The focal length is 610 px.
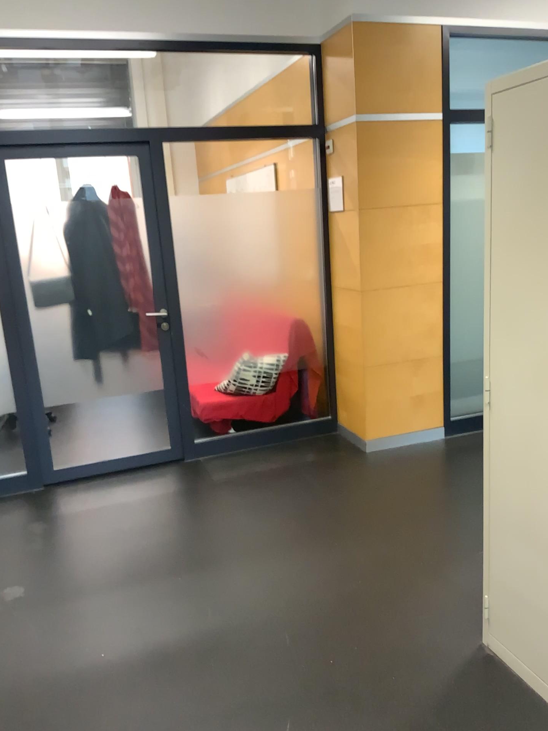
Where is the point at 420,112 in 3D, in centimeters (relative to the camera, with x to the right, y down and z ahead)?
(90, -155, 374)

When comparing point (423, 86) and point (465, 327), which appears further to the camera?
point (465, 327)

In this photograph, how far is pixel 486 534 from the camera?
209 cm

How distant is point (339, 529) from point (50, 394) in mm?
1979

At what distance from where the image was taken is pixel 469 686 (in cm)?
202

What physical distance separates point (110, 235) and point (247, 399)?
143 centimetres

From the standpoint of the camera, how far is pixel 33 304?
3.68 meters

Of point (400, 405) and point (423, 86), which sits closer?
point (423, 86)

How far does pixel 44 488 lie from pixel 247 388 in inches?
57.6

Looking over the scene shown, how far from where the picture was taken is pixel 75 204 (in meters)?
3.68

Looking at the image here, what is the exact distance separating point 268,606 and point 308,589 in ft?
0.66

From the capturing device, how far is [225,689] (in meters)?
2.10

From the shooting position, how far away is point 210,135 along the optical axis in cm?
382

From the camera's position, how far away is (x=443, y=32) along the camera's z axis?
3.81 metres

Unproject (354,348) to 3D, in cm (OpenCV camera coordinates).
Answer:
(52, -11, 397)

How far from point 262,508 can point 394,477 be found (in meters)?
0.86

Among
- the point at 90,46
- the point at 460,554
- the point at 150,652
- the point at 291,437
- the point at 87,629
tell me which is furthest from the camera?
the point at 291,437

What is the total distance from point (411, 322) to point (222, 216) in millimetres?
1428

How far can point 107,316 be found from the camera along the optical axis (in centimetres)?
390

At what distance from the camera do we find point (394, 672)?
2122 mm

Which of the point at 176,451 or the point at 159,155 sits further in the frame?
the point at 176,451

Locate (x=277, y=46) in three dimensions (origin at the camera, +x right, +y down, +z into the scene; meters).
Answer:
(0.02, -2.04, 3.91)

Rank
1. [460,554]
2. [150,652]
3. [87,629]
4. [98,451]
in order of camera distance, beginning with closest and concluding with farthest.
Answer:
[150,652], [87,629], [460,554], [98,451]
